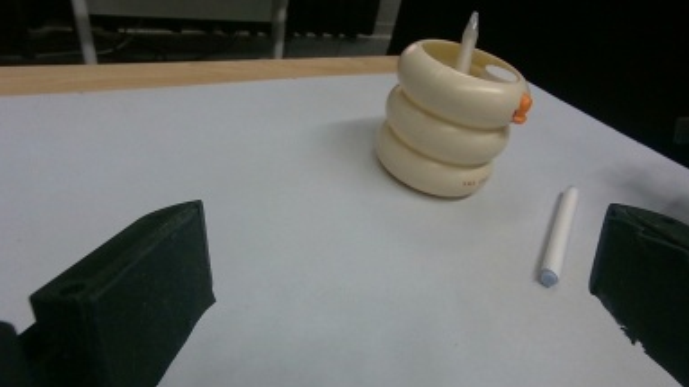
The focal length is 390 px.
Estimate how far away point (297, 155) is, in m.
0.317
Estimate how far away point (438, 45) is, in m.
0.319
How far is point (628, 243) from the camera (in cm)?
7.7
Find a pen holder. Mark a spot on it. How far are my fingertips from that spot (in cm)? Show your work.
Where the fingertips would meet: pixel (399, 225), depth ≈ 11.2 cm
Pen holder: pixel (454, 108), depth ≈ 26.6 cm
Forward = object depth - fingertip depth = 26.6 - 11.2 = 15.4 cm
Right of the fingertips ≈ 5.2 cm
Down from the fingertips ≈ -7.0 cm
Straight-line distance = sqrt(forward^2 + right^2 + down^2) = sqrt(15.4^2 + 5.2^2 + (-7.0)^2) = 17.7 cm
